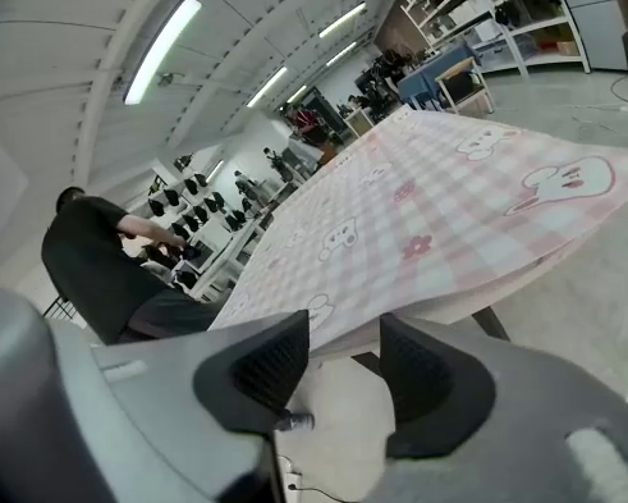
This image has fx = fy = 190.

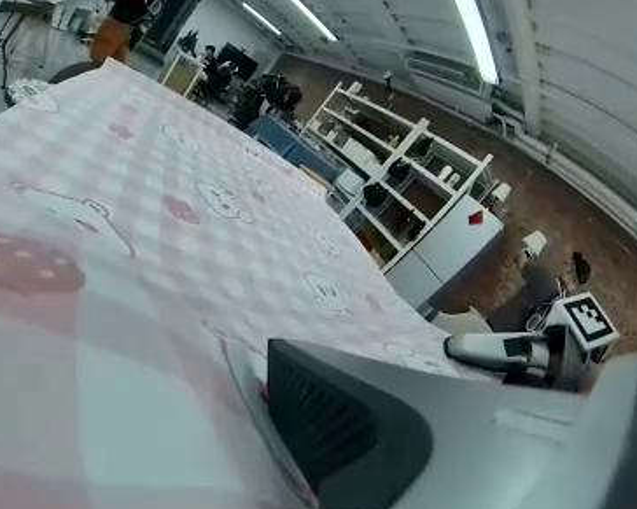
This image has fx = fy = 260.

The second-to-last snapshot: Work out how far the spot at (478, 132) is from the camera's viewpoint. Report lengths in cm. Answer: 18.5
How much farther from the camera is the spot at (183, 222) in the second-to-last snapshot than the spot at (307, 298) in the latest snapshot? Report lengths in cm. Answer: 207.6
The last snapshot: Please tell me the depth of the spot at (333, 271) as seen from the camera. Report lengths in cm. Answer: 39.6
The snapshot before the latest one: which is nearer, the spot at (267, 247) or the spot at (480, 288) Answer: spot at (480, 288)
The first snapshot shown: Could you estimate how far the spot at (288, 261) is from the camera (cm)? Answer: 41.1
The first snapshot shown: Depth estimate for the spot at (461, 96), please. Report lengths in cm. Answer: 95.9
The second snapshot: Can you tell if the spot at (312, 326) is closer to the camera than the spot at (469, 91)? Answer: yes
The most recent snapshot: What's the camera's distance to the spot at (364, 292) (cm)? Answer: 43.5
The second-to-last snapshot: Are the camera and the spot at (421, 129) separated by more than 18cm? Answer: yes
